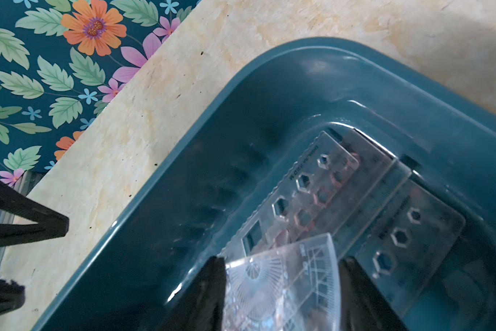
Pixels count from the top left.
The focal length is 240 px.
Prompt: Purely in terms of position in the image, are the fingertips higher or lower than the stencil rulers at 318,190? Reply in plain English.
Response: In the image, the fingertips appear lower than the stencil rulers at 318,190.

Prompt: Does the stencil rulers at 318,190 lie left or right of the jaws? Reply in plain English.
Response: To bring the tool in line with the stencil rulers at 318,190, nudge it right.

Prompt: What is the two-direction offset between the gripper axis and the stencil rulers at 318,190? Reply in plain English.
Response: The in-plane displacement from the gripper axis to the stencil rulers at 318,190 amounts to 2.7 centimetres to the right and 2.4 centimetres down.

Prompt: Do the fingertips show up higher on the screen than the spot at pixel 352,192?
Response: No.

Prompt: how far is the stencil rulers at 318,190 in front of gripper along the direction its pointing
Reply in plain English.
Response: In the pointing direction, the distance still to close between the jaws and the stencil rulers at 318,190 is 7.4 centimetres.

